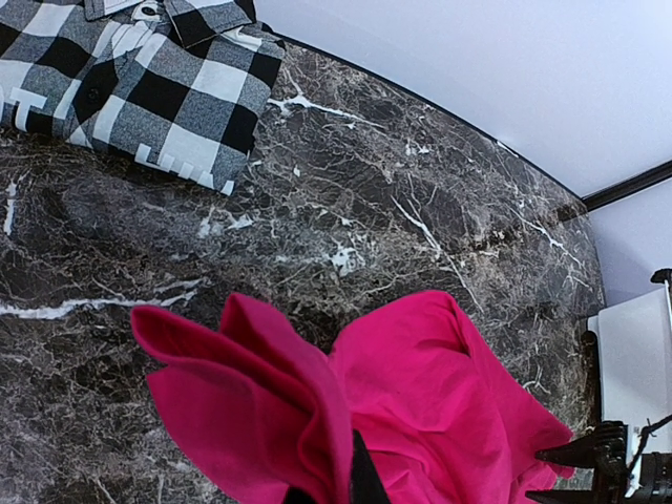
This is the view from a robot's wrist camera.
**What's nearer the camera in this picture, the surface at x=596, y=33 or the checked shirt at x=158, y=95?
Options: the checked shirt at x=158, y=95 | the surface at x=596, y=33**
the checked shirt at x=158, y=95

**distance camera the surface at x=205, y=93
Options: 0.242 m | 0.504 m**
0.242 m

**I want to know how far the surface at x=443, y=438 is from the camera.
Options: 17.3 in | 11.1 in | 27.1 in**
11.1 in

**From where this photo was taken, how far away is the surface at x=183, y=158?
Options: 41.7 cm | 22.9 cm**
22.9 cm

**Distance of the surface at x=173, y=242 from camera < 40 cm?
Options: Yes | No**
Yes

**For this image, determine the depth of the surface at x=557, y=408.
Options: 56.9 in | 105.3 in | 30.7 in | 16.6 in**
16.6 in

